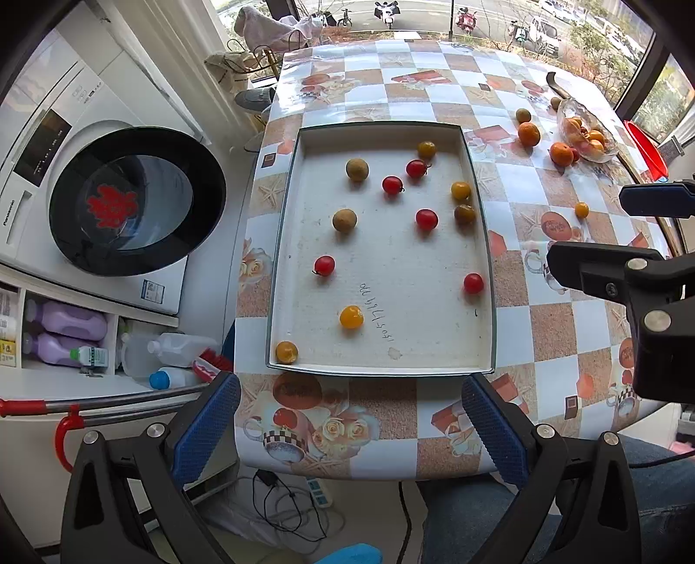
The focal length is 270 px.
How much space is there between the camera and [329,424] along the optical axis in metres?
0.245

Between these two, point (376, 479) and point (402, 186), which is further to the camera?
point (402, 186)

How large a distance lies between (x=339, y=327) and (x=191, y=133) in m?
1.406

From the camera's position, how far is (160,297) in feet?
2.552

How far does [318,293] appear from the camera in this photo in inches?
10.83

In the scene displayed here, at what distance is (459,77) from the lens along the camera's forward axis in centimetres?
32.9

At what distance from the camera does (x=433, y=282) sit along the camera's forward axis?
10.28 inches

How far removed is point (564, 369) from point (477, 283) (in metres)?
0.150

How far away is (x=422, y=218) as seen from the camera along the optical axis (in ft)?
0.853

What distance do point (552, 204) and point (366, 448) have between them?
36.9 centimetres

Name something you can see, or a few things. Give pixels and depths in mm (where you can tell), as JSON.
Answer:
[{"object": "washing machine", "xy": [109, 191]}, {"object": "red tomato", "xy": [472, 283], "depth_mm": 243}, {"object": "yellow tomato", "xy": [351, 317], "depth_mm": 249}, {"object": "shallow grey tray", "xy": [485, 260], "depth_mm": 236}]

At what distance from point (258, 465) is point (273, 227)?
0.920 ft

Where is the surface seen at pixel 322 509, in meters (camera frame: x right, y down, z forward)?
(-0.093, 0.712, 0.687)

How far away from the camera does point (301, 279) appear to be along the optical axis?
282 millimetres

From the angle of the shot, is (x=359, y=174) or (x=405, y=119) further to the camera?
(x=405, y=119)

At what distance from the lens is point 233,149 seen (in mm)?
1065

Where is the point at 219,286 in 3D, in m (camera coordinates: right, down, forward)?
(-0.483, -0.037, 0.909)

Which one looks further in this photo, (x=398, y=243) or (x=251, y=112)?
(x=251, y=112)
